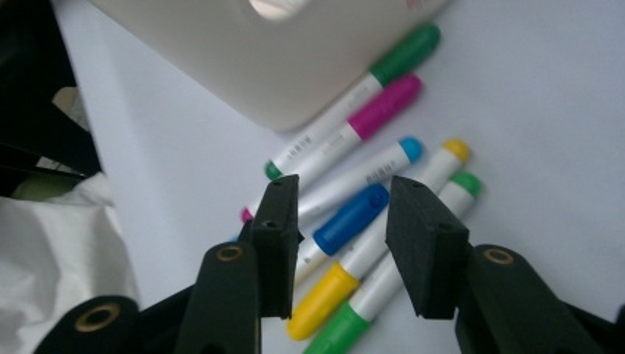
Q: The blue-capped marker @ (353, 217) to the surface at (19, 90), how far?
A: About 47.0 cm.
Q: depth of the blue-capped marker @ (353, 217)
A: About 17.6 cm.
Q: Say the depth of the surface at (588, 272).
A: About 14.1 cm.
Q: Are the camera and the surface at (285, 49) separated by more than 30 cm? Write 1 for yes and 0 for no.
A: 0
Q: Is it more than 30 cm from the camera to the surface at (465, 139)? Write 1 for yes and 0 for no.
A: 0
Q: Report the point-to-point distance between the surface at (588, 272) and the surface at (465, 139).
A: About 8.1 cm.
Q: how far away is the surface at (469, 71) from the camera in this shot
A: About 18.4 cm.
